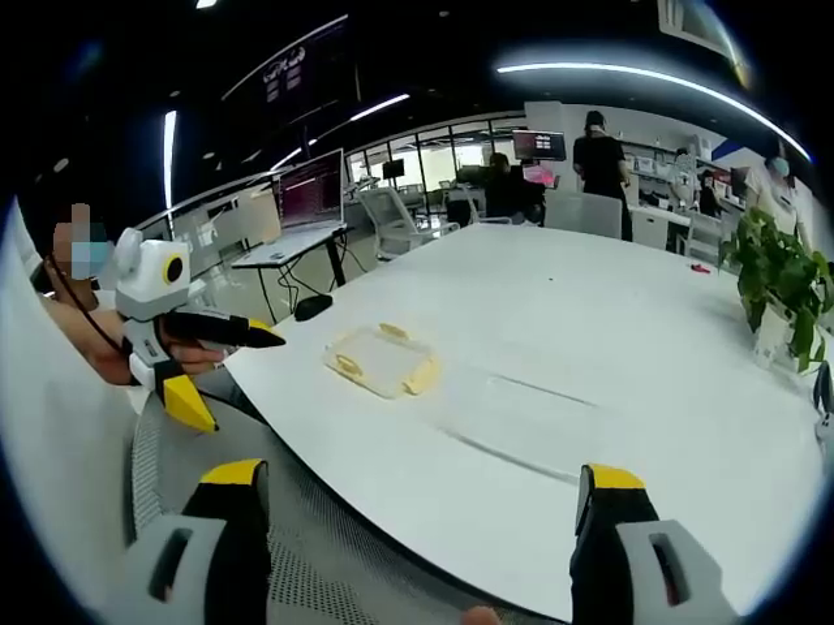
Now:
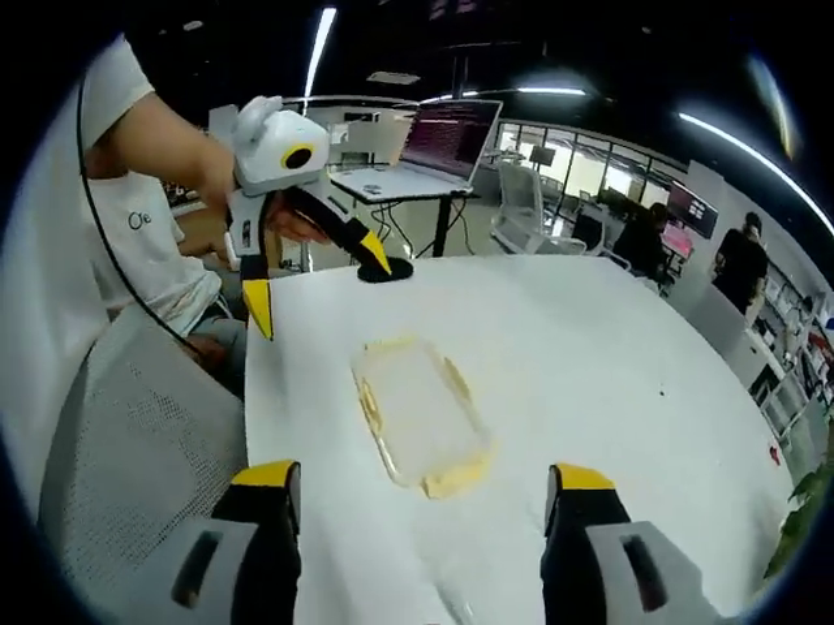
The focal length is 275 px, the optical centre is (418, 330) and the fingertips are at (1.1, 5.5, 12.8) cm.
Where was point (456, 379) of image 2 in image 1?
[393, 331]
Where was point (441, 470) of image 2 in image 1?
[410, 378]
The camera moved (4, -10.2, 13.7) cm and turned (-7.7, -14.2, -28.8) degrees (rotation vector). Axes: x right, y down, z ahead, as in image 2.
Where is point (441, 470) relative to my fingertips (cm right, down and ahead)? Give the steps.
In image 1: (410, 378)
Lens distortion: too large to triangulate
Depth ≈ 23.1 cm
Right of the camera ≈ 2.1 cm
Down from the camera ≈ 13.0 cm
From the fingertips = (right, down, depth) - fingertips = (2.1, 13.0, 23.1) - (1.1, 5.5, 12.8) = (1.0, 7.5, 10.3) cm
Between the fingers? no
